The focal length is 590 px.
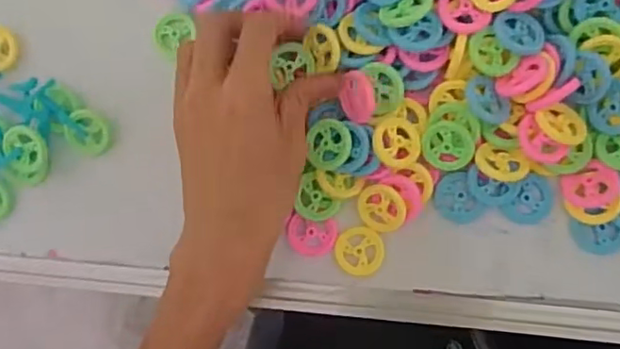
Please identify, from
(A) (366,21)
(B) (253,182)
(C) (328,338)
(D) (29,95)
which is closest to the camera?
(B) (253,182)

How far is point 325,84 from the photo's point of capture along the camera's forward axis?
339 millimetres

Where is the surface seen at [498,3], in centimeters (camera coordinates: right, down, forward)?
(10.3, -9.3, 31.8)

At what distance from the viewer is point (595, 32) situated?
1.052 feet

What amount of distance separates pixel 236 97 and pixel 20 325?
0.541 metres

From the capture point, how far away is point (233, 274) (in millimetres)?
291

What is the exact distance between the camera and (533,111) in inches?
12.82

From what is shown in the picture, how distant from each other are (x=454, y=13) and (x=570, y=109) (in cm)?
8.4

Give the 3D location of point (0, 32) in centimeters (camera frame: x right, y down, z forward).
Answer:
(-20.4, -9.4, 38.7)

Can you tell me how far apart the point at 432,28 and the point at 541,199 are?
11.7 cm

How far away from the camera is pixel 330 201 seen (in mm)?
353

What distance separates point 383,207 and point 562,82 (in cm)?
12.0

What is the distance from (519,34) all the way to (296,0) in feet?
0.411

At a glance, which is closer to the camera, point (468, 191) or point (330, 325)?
point (468, 191)

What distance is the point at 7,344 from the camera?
698mm

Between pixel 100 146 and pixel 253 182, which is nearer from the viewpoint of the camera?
pixel 253 182

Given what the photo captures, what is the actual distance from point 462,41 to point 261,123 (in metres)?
0.125

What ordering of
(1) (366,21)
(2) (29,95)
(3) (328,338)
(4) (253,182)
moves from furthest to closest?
(3) (328,338)
(2) (29,95)
(1) (366,21)
(4) (253,182)

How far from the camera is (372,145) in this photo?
1.088 feet

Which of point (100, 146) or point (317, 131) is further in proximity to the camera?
point (100, 146)

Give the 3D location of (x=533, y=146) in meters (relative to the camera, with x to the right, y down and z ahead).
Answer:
(0.123, -0.015, 0.321)

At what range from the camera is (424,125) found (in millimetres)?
341

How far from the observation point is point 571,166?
13.10 inches
